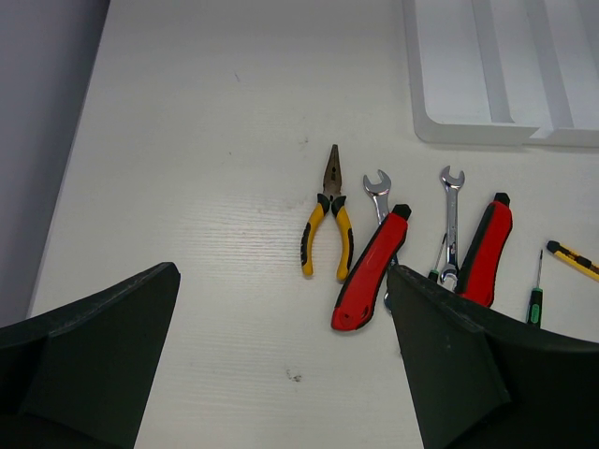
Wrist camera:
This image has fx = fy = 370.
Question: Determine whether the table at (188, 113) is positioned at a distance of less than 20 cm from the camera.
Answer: no

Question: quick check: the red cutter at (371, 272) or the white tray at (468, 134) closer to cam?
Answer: the red cutter

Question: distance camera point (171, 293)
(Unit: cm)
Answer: 14.4 cm

